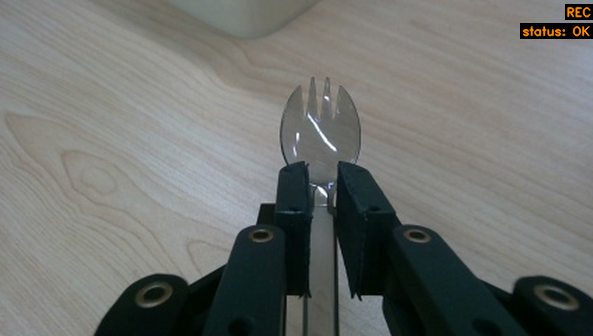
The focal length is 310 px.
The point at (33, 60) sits 0.224 m from the camera.
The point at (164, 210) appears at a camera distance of 0.161 m.
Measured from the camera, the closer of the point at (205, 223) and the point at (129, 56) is the point at (205, 223).
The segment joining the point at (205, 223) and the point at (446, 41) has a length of 0.212 m.
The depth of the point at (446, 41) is 0.226 m.
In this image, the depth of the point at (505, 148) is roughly 0.176 m.
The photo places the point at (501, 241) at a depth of 0.148 m.
